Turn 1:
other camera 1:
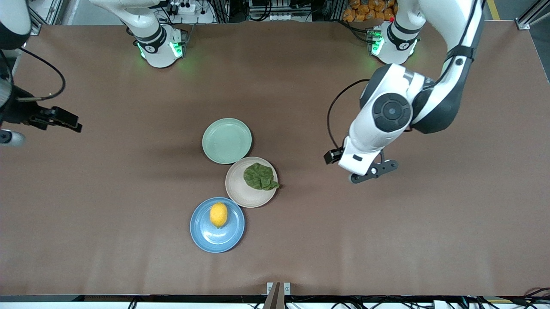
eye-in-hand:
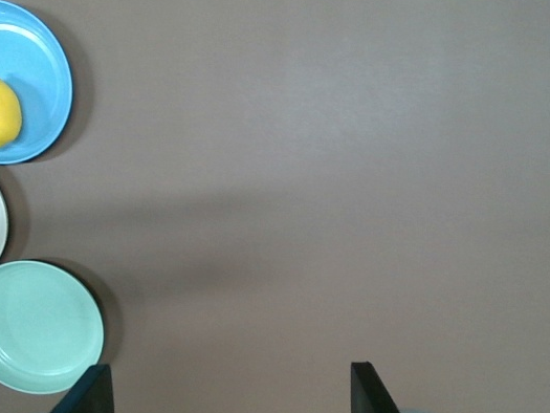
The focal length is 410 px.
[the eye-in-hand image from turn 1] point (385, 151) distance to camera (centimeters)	53.4
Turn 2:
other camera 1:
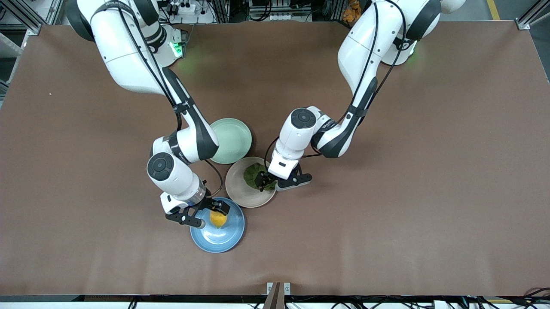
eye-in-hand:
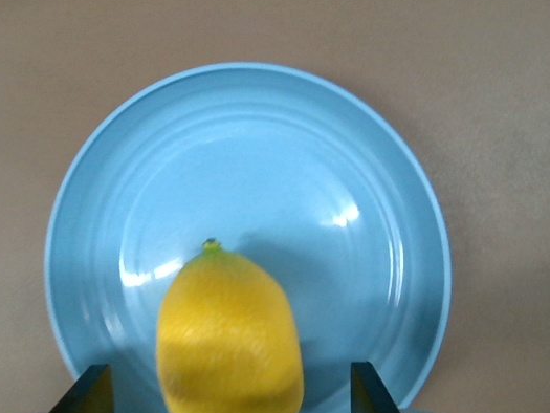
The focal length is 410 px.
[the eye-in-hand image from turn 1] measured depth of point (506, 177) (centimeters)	53.9
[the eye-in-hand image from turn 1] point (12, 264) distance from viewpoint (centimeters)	53.6
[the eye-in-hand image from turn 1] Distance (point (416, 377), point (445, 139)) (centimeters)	33.7
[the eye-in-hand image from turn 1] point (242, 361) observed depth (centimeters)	57.5
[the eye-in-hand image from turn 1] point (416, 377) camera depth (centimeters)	57.9
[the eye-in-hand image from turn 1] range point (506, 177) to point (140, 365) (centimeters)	57.0
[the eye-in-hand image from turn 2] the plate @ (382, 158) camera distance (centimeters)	19.0
